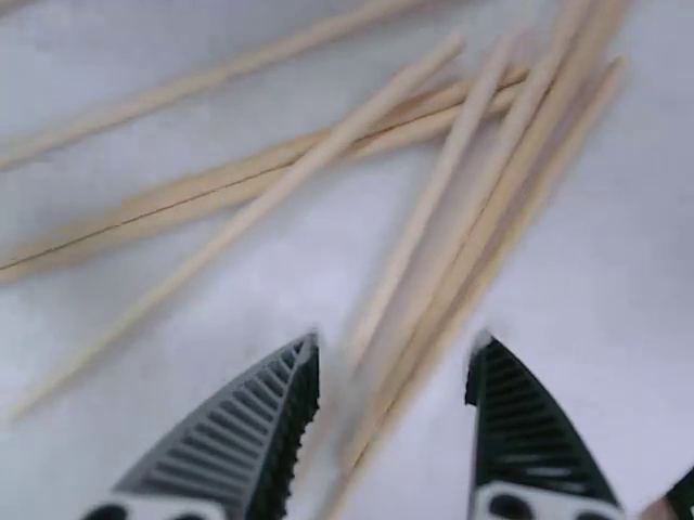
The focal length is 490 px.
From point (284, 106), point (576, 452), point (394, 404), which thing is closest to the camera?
point (576, 452)

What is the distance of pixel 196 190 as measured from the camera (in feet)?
0.489

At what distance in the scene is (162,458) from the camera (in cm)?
8.7

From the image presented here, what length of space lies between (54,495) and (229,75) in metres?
0.174

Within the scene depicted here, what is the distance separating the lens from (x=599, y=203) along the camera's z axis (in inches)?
5.43

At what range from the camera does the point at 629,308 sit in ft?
0.475

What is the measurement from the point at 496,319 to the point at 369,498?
8.0 centimetres

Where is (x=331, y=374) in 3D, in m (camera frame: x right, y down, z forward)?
(-0.006, 0.038, 0.163)

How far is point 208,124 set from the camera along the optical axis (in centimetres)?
14.4

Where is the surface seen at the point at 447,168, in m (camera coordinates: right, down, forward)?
(0.028, -0.026, 0.140)

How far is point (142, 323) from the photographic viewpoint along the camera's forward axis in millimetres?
166

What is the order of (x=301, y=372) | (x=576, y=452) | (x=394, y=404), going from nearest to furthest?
(x=576, y=452), (x=301, y=372), (x=394, y=404)

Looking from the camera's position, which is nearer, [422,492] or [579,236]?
[579,236]

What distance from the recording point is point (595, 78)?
0.130 metres

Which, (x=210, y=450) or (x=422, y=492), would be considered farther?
(x=422, y=492)

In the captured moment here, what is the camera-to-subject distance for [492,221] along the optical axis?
14.3 centimetres

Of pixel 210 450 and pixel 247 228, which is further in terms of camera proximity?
pixel 247 228

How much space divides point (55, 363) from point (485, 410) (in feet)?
0.495

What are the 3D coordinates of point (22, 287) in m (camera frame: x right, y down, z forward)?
(-0.110, 0.009, 0.167)

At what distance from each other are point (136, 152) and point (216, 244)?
36 millimetres

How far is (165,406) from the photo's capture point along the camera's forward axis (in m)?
0.174

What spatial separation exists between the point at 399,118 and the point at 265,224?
0.051m

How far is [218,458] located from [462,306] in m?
0.089
